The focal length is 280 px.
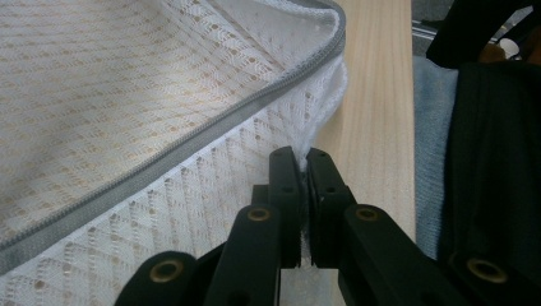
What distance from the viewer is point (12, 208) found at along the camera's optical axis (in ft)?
0.31

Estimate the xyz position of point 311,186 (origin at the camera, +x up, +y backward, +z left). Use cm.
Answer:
(-1.0, -8.0, -1.2)

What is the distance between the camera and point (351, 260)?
0.212 feet

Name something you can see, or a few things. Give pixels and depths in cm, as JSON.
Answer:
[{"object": "grey zipper", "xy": [192, 147], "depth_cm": 10.4}]

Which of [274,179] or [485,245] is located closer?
[274,179]

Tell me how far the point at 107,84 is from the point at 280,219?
0.11 meters

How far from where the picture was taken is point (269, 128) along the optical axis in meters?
0.11

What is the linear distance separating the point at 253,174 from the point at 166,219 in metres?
0.03

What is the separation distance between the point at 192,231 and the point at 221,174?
0.02 metres

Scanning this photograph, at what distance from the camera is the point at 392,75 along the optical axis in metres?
0.14

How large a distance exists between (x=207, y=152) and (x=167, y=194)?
2.0 cm

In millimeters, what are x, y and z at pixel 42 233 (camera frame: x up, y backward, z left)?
(-26, -87, 72)

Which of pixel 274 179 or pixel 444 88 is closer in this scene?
pixel 274 179

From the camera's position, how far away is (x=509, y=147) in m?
0.17

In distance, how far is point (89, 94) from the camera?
121 mm

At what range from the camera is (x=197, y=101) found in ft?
0.42

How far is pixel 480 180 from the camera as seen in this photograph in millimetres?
166

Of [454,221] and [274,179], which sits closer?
[274,179]
